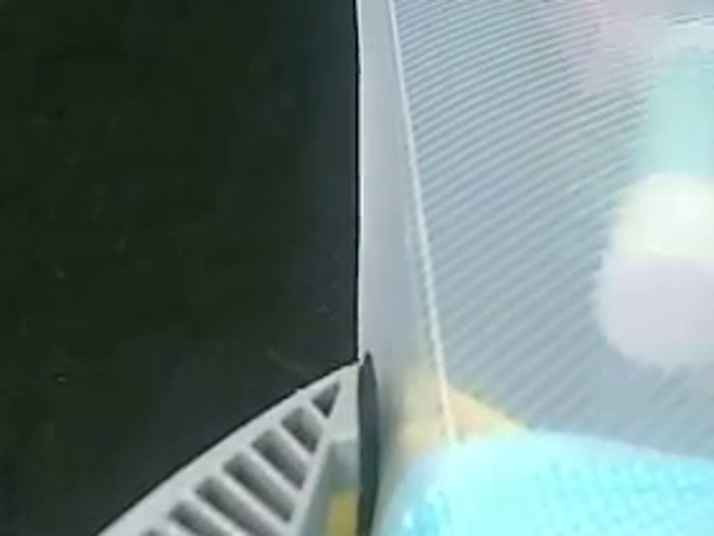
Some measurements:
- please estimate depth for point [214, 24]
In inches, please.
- 10.3 in.
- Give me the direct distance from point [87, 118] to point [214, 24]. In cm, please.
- 3.5 cm.
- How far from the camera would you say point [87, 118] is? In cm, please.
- 25.0 cm.
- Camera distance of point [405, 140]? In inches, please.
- 7.9 in.
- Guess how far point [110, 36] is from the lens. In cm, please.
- 25.7 cm.
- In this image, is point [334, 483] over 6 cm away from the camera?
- Yes.
